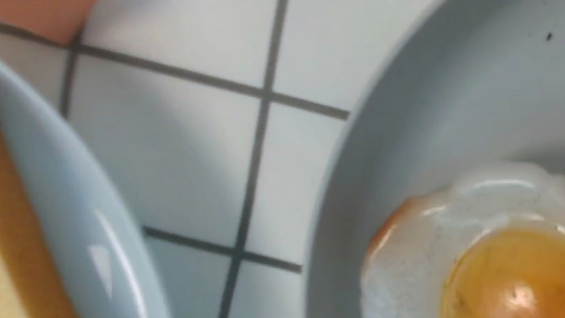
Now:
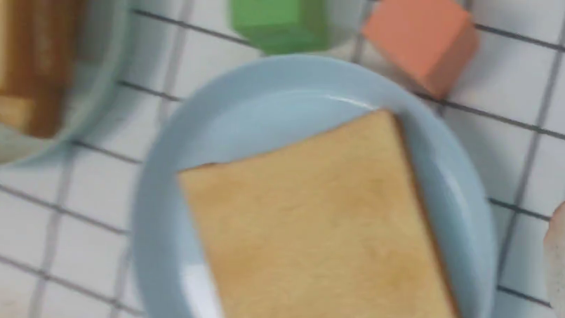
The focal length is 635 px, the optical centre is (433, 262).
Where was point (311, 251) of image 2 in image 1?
out of view
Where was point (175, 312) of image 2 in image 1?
out of view
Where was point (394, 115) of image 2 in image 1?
out of view
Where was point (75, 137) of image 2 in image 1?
out of view
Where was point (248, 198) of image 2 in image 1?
out of view
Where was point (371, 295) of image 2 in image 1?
out of view
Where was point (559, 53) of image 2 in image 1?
out of view
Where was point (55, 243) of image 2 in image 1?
out of view
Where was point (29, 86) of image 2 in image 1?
out of view
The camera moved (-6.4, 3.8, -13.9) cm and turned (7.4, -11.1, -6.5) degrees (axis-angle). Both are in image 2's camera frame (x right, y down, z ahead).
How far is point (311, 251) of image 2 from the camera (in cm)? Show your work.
In image 1: out of view, so can't triangulate
Depth by eye ≈ 29.4 cm
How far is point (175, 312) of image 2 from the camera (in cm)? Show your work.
In image 1: out of view, so can't triangulate
Depth by eye ≈ 33.7 cm
